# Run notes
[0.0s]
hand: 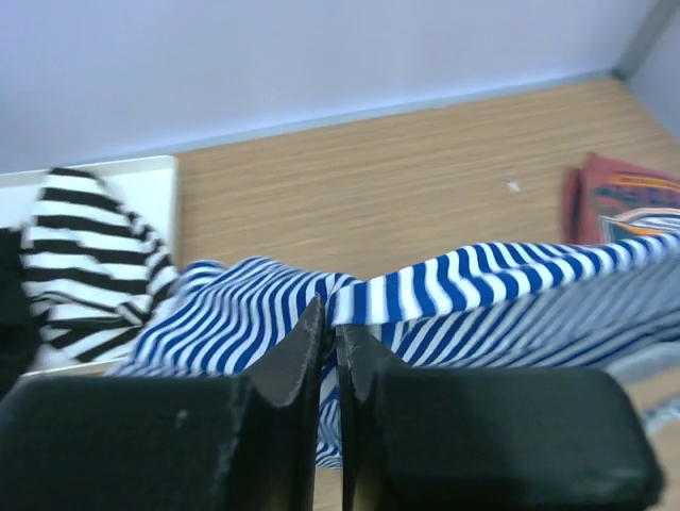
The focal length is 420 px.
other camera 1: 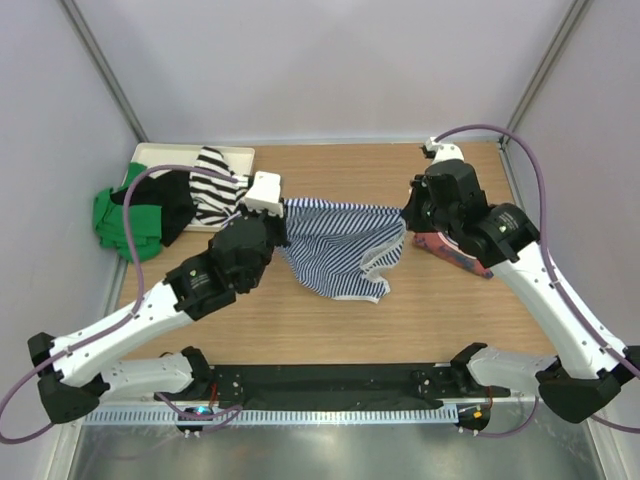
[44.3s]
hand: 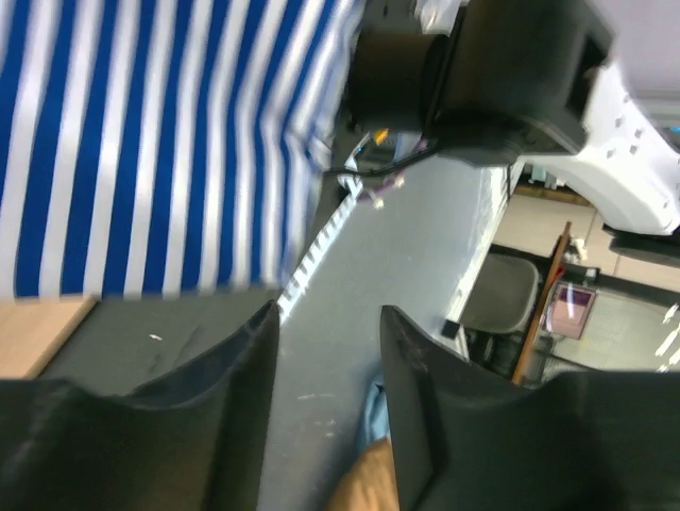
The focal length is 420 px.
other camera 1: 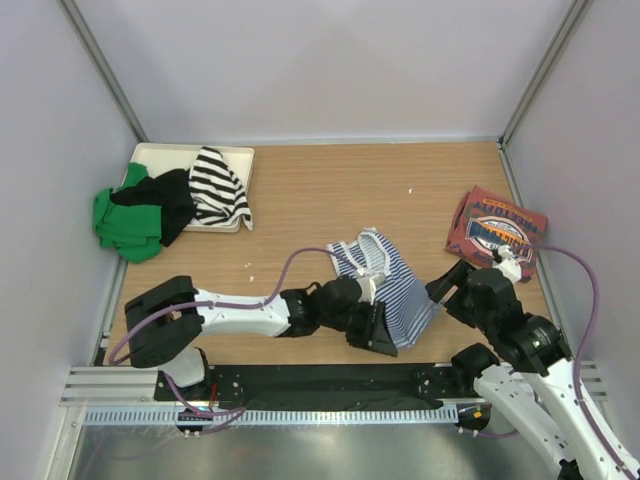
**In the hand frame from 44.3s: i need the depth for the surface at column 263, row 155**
Close to 9.2 in.

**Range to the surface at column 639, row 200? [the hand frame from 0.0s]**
21.7 in, roughly.

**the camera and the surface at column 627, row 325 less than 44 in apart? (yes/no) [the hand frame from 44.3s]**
no

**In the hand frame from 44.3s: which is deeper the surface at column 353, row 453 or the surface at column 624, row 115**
The surface at column 353, row 453 is deeper.

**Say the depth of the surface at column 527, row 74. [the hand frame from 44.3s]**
7.8 in from the camera.

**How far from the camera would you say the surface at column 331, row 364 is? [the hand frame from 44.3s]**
That's 14.8 in.

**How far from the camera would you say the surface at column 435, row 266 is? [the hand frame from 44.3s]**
22.2 in from the camera.

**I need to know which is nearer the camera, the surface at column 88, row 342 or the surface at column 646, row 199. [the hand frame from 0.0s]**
The surface at column 88, row 342 is nearer the lens.

